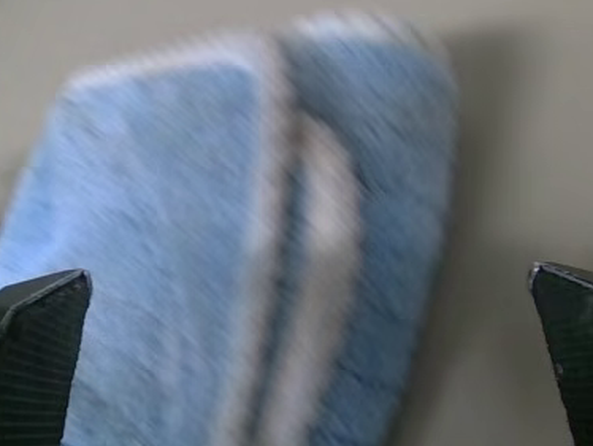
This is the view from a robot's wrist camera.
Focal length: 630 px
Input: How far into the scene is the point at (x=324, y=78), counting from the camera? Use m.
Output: Looks like 0.127 meters.
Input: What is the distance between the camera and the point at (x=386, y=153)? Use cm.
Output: About 12.2 centimeters from the camera.
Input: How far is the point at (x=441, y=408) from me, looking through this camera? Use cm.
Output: The camera is 11.4 centimeters from the point at (x=441, y=408).
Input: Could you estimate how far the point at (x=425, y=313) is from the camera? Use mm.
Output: Roughly 122 millimeters.
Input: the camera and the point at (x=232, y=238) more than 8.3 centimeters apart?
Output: Yes
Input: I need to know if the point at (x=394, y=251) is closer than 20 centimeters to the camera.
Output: Yes
